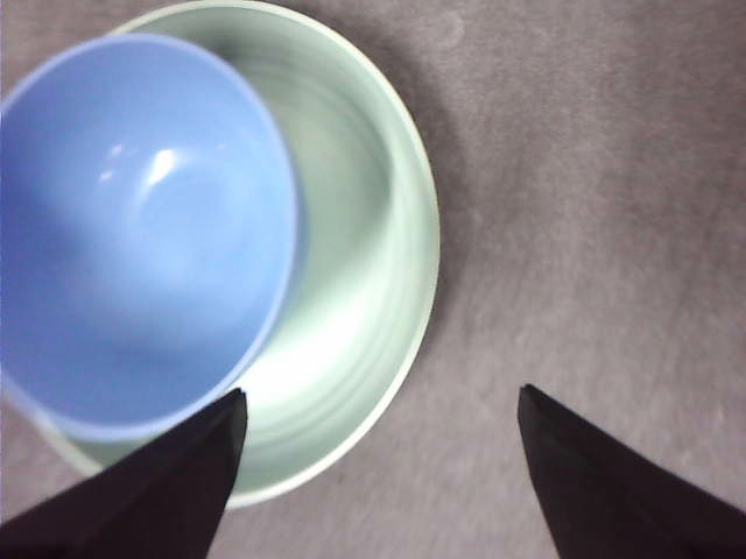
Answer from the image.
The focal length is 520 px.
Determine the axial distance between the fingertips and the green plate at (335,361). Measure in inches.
~4 inches
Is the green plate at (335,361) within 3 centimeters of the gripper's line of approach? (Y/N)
N
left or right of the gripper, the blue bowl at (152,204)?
left
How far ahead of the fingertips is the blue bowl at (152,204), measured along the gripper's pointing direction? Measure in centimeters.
~13 centimeters
